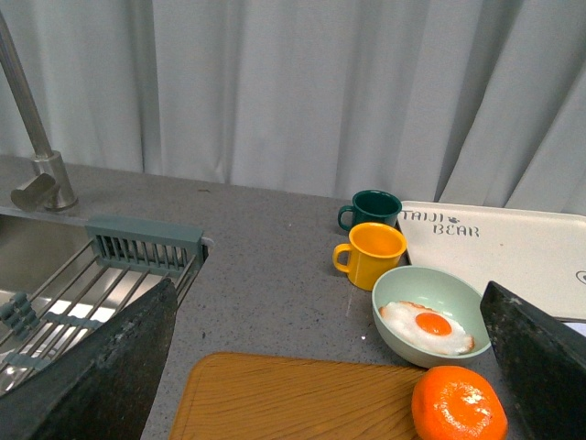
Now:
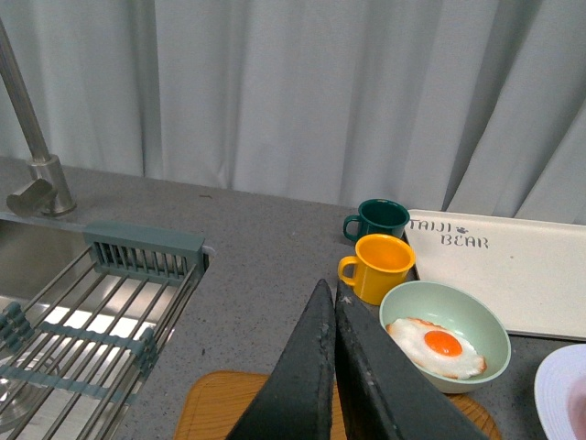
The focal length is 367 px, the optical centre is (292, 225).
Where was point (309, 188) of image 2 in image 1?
[304, 181]
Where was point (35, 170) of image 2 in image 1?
[38, 166]
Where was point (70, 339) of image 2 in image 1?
[74, 328]
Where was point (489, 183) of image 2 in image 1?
[479, 174]
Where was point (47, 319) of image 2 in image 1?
[51, 310]
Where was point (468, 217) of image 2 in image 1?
[459, 208]
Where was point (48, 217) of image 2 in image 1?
[51, 212]
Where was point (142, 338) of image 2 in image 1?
hidden
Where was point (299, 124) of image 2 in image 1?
[294, 118]
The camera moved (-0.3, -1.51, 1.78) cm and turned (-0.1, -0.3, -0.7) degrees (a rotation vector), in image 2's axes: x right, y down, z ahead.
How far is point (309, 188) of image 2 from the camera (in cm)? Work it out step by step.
Match in image 1: (304, 181)
Lens distortion: small
Without the rotation = (304, 181) rotated by (0.1, 0.3, 0.7) degrees = (306, 181)
Parallax in y = 181 - 188 = -7 px, too small to triangulate
Depth by eye: about 68.2 cm
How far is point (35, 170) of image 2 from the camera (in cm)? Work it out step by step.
Match in image 1: (38, 166)
Lens distortion: small
Without the rotation = (38, 166) rotated by (0.1, 0.3, 0.7) degrees = (41, 162)
Parallax in y = 162 - 170 = -8 px, too small to triangulate
Depth by eye: about 55.9 cm
